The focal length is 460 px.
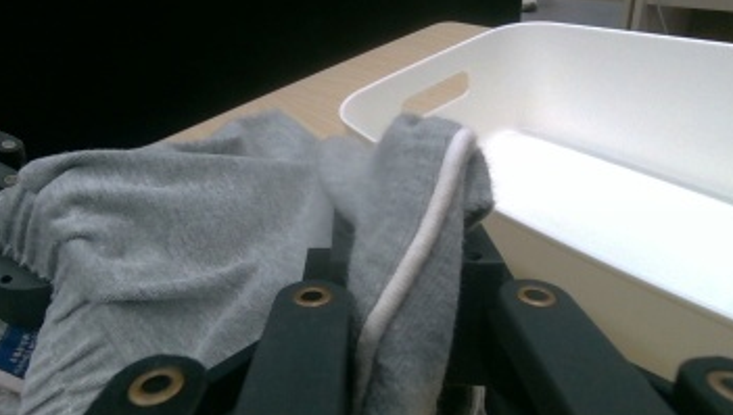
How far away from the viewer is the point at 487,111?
390 millimetres

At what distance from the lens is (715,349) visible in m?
0.145

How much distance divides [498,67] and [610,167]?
0.119 m

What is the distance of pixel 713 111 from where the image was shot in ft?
0.942

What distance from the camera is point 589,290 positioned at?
174 mm

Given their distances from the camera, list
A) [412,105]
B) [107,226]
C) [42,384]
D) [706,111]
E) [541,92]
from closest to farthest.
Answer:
1. [42,384]
2. [107,226]
3. [706,111]
4. [541,92]
5. [412,105]

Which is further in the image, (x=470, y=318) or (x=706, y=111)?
(x=706, y=111)

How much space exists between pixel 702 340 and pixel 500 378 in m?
0.111

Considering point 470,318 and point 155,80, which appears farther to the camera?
point 155,80

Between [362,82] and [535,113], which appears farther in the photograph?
[362,82]

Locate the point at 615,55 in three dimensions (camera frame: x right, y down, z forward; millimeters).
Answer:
(177, -109, 322)

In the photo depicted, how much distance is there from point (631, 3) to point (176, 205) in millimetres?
1877

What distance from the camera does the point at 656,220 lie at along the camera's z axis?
11.57 inches

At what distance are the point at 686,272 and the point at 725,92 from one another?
0.115 m

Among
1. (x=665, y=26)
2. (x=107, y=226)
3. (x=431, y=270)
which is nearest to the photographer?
(x=431, y=270)

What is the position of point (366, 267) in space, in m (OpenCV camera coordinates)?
(0.000, 0.011, 0.083)

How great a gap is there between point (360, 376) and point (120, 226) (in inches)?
4.91

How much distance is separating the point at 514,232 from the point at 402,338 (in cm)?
12.7

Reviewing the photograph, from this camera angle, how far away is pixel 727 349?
0.467ft

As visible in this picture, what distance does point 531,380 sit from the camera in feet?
0.204

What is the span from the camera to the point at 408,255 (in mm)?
80

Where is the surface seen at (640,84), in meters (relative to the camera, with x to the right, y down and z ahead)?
(0.191, -0.086, 0.317)

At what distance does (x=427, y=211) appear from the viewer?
0.273ft
